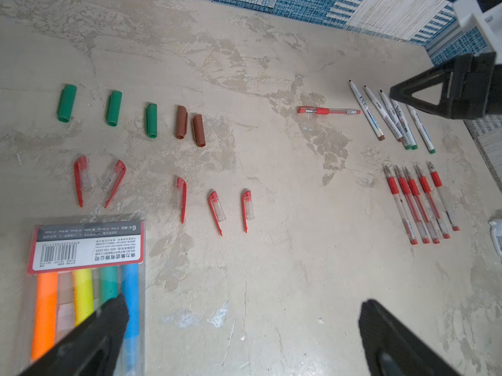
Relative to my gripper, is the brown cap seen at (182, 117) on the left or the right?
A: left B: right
A
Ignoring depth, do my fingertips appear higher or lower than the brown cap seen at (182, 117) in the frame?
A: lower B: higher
A
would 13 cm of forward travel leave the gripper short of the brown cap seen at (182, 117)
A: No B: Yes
B
